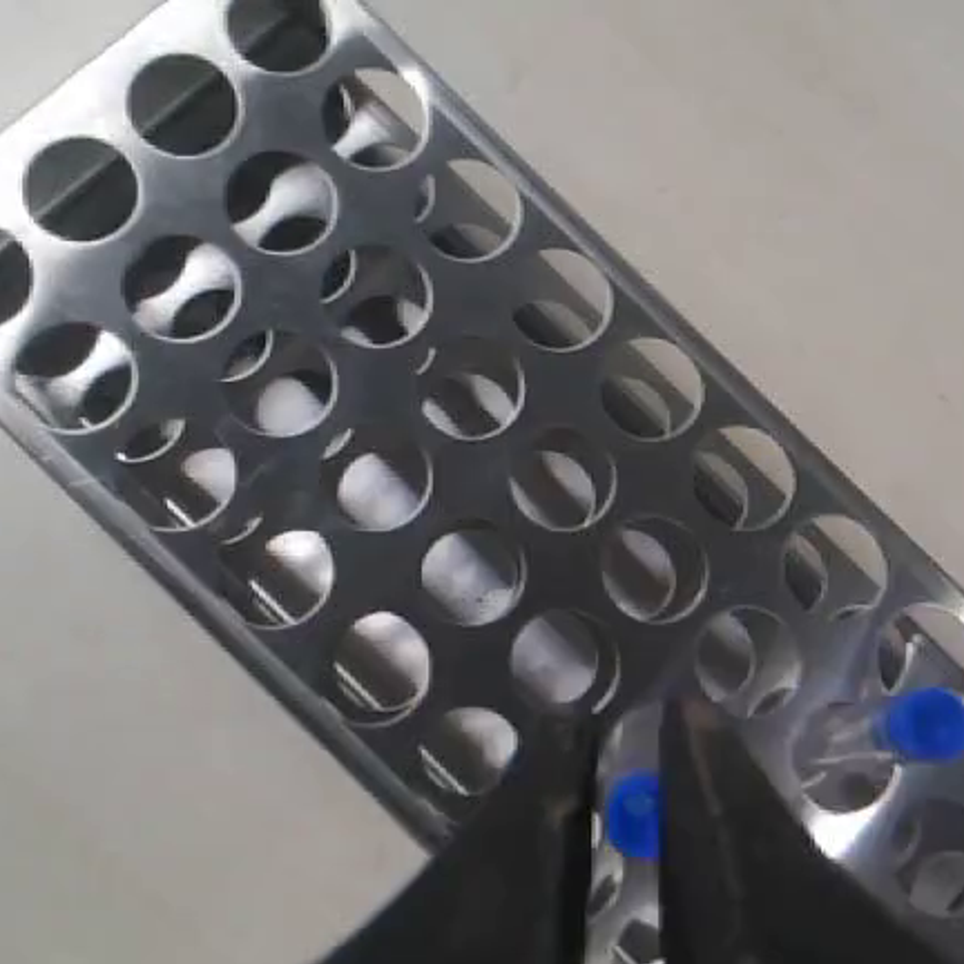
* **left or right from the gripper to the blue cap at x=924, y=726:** Right.
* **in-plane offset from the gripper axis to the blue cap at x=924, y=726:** Right by 0.049 m / down by 0.029 m.
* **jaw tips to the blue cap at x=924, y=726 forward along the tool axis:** 0.057 m.
